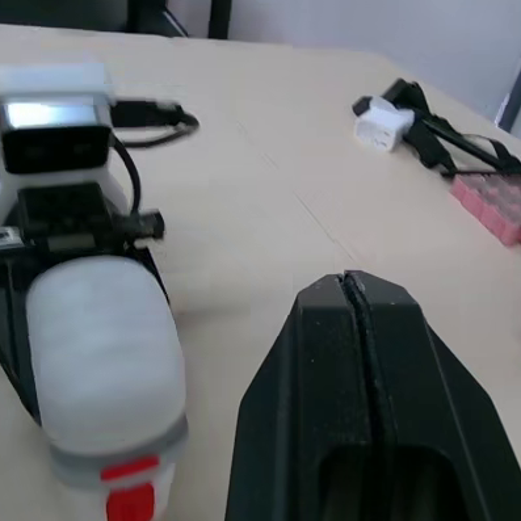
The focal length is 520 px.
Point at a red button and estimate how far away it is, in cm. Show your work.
Position in the image: (131, 511)
Edges: (106, 516), (154, 504)
Size in the image = √((154 − 106)² + (516 − 504)²) = 49 px
Physical size ≈ 1.6 cm
Distance from the camera = focal length × physical size / size in the image = 520 × 1.6 / 49 = 17.0 cm
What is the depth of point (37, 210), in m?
0.213
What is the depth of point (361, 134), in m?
0.606
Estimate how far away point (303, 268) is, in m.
0.372
